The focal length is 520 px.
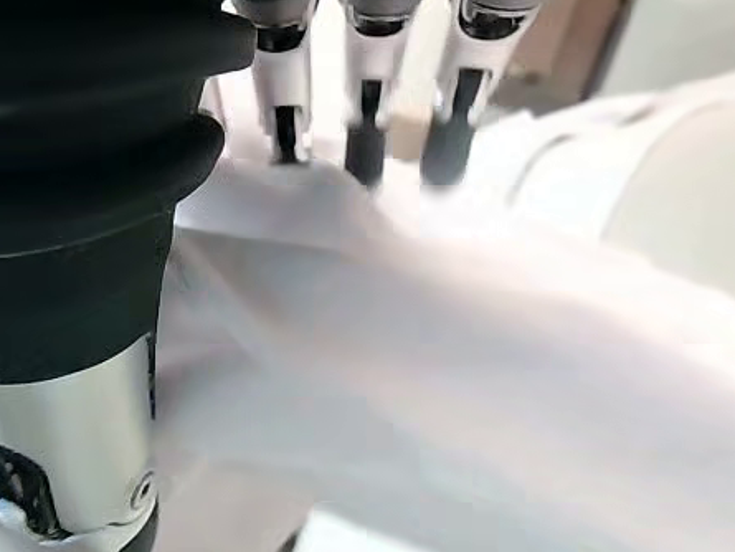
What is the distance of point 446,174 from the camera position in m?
0.178

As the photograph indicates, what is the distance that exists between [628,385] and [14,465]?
111 mm

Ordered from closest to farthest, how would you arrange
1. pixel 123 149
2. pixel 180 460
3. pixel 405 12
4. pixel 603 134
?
pixel 123 149 < pixel 180 460 < pixel 405 12 < pixel 603 134

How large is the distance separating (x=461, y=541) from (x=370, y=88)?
0.106 metres

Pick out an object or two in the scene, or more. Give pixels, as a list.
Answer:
- cloth (479, 366)

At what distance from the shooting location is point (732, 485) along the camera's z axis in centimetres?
10.8

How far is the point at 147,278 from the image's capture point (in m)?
0.060

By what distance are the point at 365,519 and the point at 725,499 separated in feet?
0.223

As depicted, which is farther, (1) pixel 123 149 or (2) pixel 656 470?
(2) pixel 656 470

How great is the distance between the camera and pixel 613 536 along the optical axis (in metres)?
0.102

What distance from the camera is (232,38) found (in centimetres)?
6.3

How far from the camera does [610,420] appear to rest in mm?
110

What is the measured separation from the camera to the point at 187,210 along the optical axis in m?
0.107

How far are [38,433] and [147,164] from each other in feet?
0.126

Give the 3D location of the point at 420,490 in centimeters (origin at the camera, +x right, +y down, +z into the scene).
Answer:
(1.1, 4.3, 10.6)

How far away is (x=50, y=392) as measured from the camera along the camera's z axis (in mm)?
58

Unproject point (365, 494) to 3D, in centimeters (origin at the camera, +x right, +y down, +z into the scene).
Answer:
(0.0, 4.4, 10.5)

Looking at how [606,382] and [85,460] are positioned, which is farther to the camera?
[606,382]
